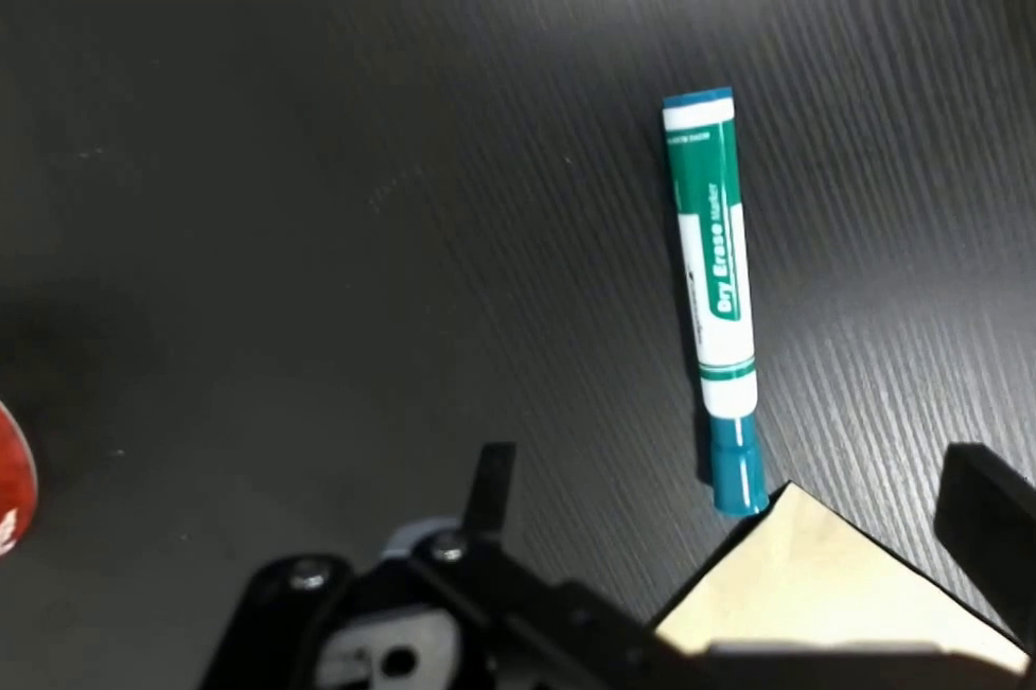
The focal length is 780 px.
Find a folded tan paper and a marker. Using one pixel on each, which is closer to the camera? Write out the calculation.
Folded tan paper: at (819, 595), depth ≈ 28.4 cm
Marker: at (723, 317), depth ≈ 23.4 cm
Comparison: 23.4 < 28.4
Closer: marker
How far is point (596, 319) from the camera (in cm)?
24.9
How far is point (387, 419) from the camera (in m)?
0.262
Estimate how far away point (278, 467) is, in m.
0.269
